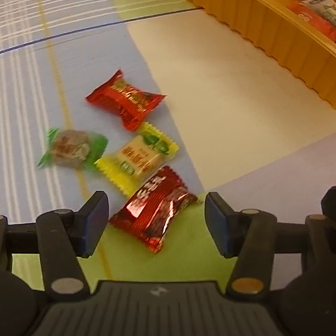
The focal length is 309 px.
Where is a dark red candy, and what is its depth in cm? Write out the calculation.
Pixel: (154, 207)
Endpoints: (135, 192), (173, 218)
Apparent size = sqrt((173 - 135)^2 + (218 - 192)^2) = 46 px
Physical size ≈ 2.6 cm
Depth = focal length * physical size / apparent size = 309 * 2.6 / 46 = 17.5 cm
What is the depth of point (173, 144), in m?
0.19
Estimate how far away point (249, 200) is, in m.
0.19
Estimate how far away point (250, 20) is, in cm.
24.1
